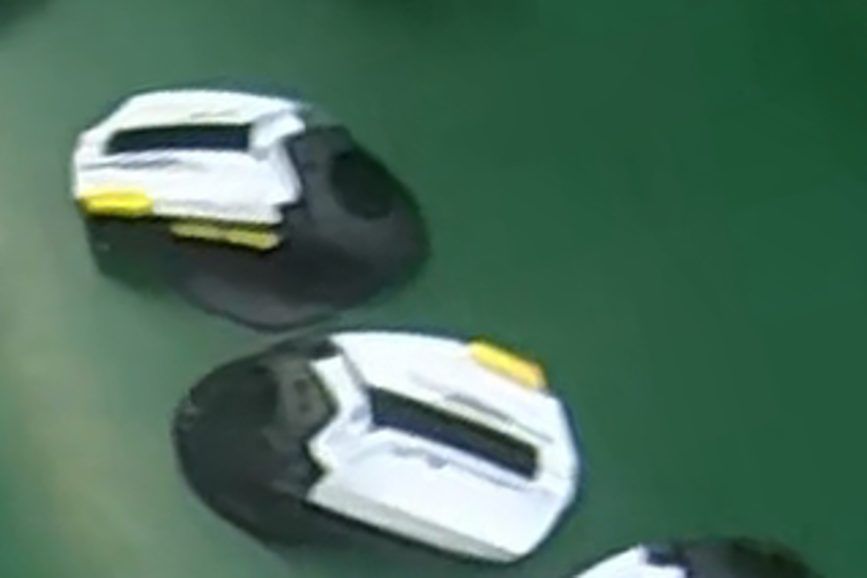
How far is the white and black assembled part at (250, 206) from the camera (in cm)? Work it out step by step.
Edges: (74, 141), (427, 259)
True span: about 12.7 cm
Apparent span = sqrt((427 - 74)^2 + (259 - 141)^2) = 372 px
Focal length: about 2020 px
Distance = focal length * true span / apparent span = 2020 * 12.7 / 372 = 69.0 cm
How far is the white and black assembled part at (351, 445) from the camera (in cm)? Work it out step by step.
Edges: (173, 420), (581, 461)
True span: about 12.7 cm
Apparent span = sqrt((581 - 173)^2 + (461 - 420)^2) = 410 px
Distance = focal length * true span / apparent span = 2020 * 12.7 / 410 = 62.6 cm
